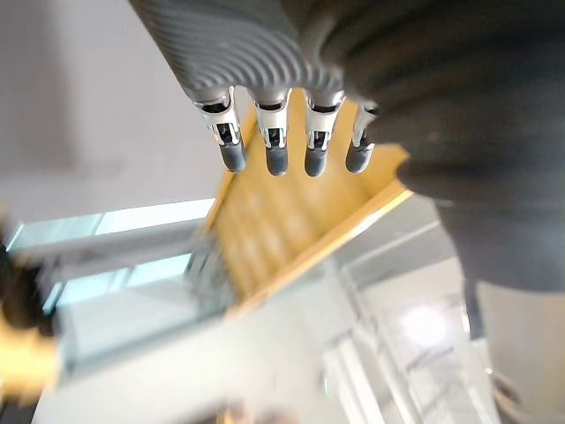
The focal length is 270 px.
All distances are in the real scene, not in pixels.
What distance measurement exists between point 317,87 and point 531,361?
12.8cm

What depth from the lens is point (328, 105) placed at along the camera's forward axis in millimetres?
137

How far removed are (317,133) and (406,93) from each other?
0.11 m

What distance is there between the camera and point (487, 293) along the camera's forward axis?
0.291ft

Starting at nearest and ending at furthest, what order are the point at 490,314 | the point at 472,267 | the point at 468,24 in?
the point at 468,24
the point at 472,267
the point at 490,314

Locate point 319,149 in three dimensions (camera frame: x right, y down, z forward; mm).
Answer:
(20, -49, 187)

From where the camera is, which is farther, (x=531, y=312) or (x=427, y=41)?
(x=531, y=312)

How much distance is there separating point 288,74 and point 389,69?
44 millimetres

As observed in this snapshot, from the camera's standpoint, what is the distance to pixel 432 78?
0.06 metres

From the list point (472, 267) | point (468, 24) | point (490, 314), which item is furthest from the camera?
point (490, 314)

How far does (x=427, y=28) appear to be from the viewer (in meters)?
0.06

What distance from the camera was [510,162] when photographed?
56 mm

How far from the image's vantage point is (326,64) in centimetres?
8.4

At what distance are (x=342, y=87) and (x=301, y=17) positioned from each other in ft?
0.08

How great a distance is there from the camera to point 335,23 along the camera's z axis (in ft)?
0.23

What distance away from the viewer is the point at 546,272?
59 mm

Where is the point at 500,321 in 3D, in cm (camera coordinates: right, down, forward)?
(7.2, 3.5, 9.2)

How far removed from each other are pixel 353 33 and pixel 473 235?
0.191 ft

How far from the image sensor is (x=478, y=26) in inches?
1.98

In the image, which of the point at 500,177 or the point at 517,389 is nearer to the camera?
the point at 500,177

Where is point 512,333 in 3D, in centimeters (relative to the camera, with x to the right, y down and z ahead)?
(7.6, 3.9, 9.2)

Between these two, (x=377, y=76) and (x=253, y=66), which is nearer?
(x=377, y=76)
